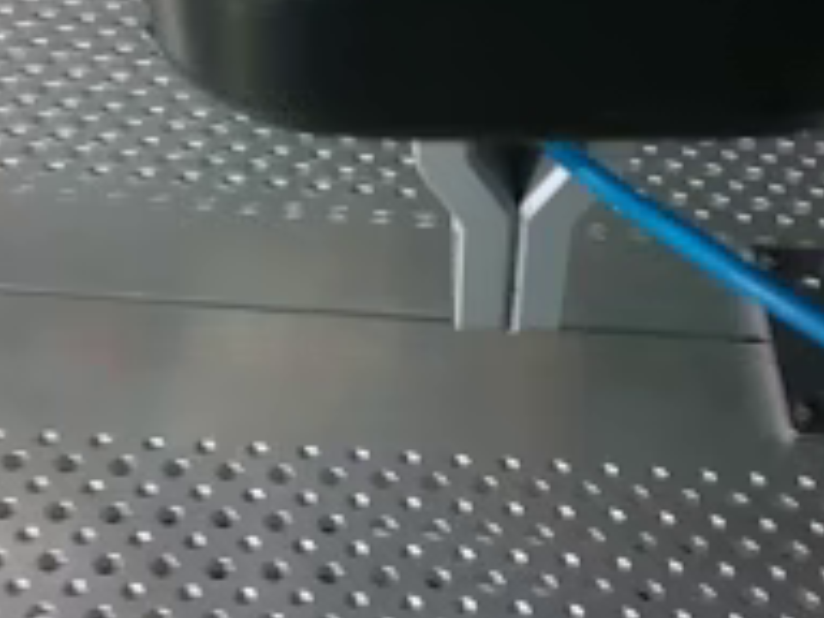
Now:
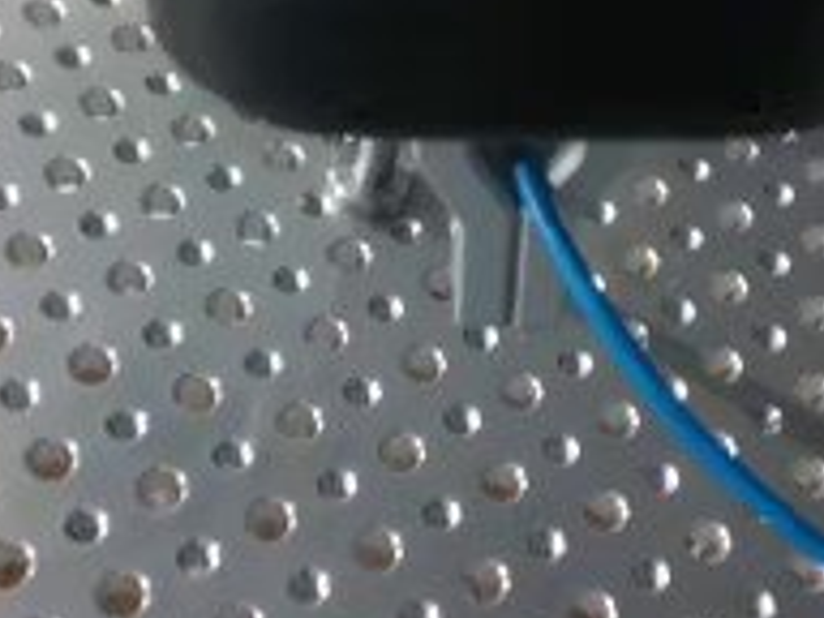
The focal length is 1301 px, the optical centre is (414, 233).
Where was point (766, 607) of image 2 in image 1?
out of view
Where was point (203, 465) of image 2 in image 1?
out of view
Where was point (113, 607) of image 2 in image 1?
out of view
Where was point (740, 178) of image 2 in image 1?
out of view
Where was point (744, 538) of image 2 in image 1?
out of view
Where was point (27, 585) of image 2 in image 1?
out of view
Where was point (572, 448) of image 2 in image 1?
out of view
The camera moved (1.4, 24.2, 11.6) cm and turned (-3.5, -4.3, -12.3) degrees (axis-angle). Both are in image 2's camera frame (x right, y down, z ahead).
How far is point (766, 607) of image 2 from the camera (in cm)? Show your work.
Same point in image 1: out of view, so can't triangulate
Estimated depth ≈ 24.3 cm
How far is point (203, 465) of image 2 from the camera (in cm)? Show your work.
Same point in image 1: out of view, so can't triangulate
Estimated depth ≈ 23.7 cm
